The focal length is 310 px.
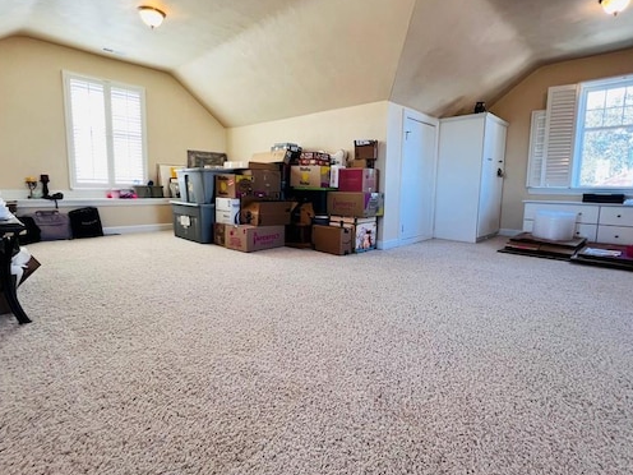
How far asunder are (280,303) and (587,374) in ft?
5.60

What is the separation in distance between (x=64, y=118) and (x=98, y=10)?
1864mm

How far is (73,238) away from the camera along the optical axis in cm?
474

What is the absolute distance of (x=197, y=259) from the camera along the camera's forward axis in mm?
3481

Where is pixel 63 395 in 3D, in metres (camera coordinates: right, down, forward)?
(-0.96, 0.60, 1.27)

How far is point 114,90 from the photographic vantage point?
5.10 metres

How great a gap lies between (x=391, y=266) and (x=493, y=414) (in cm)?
215

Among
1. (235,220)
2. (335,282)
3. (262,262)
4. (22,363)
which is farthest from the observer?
(235,220)

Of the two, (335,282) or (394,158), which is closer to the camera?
(335,282)

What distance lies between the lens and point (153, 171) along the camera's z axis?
5653 millimetres

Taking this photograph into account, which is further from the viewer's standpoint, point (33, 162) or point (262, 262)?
point (33, 162)

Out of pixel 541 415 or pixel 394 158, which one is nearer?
pixel 541 415

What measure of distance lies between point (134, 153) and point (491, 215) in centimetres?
604

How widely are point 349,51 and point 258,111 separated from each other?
2.35 meters

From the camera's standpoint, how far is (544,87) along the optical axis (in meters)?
4.61

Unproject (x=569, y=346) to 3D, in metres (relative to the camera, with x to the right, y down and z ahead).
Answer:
(1.34, 0.57, 1.57)

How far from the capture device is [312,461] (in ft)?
3.10

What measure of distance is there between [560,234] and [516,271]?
1.44 metres

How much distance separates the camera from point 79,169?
493 centimetres

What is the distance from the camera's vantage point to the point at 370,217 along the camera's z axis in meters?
3.96

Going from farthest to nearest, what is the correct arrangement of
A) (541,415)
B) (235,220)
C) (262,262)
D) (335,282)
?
(235,220)
(262,262)
(335,282)
(541,415)

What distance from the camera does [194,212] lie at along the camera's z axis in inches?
175

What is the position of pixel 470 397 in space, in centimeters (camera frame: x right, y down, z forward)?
(61, 62, 120)
